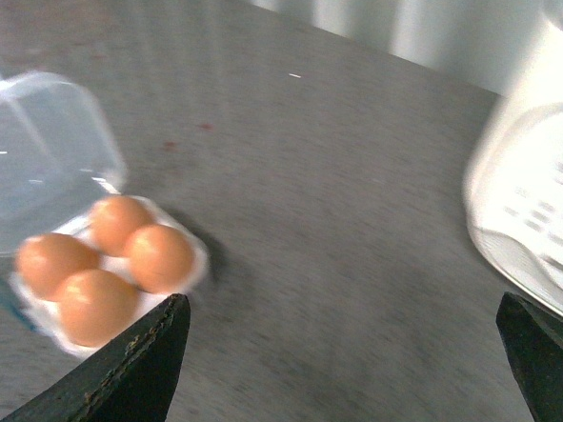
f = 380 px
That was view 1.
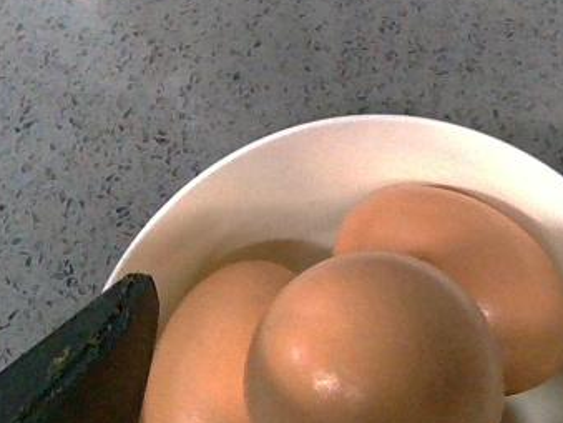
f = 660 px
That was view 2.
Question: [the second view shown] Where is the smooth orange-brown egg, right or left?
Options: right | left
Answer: right

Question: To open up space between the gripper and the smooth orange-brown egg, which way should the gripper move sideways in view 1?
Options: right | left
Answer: right

